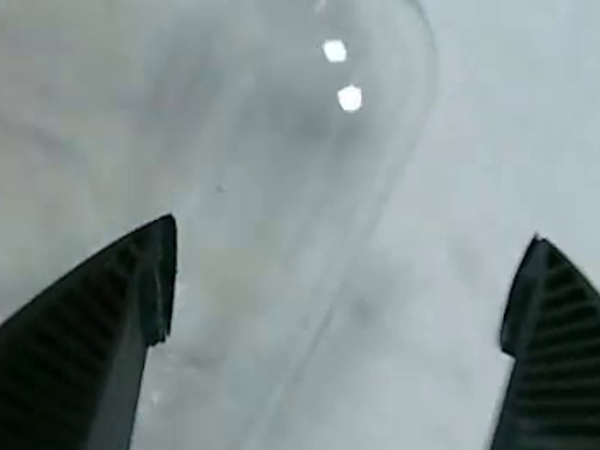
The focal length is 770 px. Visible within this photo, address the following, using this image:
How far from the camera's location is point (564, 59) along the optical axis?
15.6cm

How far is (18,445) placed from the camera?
3.41 inches

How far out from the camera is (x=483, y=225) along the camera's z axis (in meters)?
0.167

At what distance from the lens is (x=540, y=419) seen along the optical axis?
0.095m

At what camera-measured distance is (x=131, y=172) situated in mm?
168

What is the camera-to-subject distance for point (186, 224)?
6.77 inches

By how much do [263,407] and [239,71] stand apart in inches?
3.12

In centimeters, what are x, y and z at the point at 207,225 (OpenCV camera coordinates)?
(-2.1, 0.0, 17.2)

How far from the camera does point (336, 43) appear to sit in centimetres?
15.9

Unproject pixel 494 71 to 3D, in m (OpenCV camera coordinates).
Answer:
(0.039, -0.031, 0.157)

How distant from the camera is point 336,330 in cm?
17.9

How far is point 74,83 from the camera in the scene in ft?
0.532

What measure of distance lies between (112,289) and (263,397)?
0.077m

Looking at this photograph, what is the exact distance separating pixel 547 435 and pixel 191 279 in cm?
9.9

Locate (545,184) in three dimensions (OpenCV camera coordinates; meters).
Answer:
(0.050, -0.009, 0.164)

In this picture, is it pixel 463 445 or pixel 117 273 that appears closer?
pixel 117 273

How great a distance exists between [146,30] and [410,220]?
0.069m

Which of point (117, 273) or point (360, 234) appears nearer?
point (117, 273)

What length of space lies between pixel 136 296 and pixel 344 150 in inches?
2.54

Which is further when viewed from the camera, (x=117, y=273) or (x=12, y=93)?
(x=12, y=93)
